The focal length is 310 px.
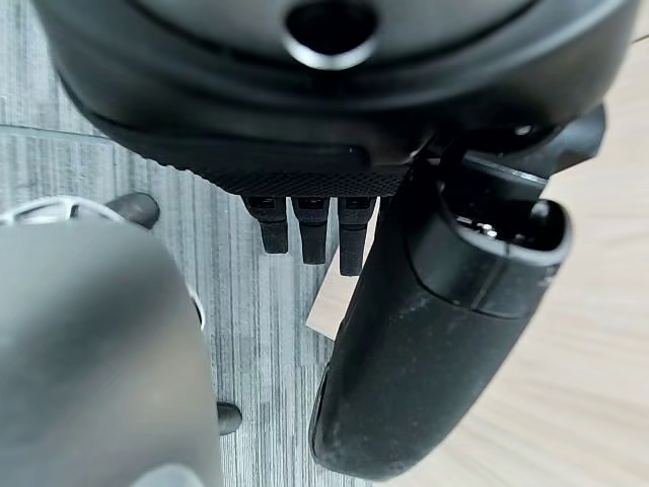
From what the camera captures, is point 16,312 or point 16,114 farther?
point 16,114

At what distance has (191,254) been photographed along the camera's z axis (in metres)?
0.533

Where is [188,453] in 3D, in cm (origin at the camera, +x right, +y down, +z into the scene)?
(-6.4, 8.4, 13.1)

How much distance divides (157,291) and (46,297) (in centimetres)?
9.5

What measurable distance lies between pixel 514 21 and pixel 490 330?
0.163 ft

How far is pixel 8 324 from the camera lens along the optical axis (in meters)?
0.079

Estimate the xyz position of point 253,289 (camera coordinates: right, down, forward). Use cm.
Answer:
(-16.6, 6.6, 59.6)

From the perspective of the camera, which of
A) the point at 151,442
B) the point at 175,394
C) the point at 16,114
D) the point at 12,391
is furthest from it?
the point at 16,114

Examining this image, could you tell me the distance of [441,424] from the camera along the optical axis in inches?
3.02

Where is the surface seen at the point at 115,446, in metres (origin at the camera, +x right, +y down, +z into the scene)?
(-0.070, 0.060, 0.096)

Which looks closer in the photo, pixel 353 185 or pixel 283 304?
pixel 353 185

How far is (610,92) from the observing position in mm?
281

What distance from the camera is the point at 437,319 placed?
0.201 ft

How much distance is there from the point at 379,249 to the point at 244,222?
53.9 centimetres

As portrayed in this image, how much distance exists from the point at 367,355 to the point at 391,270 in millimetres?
23

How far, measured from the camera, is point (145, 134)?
0.183 ft

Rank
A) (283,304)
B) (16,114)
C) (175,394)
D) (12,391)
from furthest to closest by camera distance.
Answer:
(283,304)
(16,114)
(175,394)
(12,391)

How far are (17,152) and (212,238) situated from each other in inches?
11.05

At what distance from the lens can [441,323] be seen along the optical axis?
61 mm

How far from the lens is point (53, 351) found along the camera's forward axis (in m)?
0.082

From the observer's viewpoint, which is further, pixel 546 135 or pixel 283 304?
pixel 283 304

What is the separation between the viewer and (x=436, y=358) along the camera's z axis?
0.066 meters

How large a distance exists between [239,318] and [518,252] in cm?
59.3
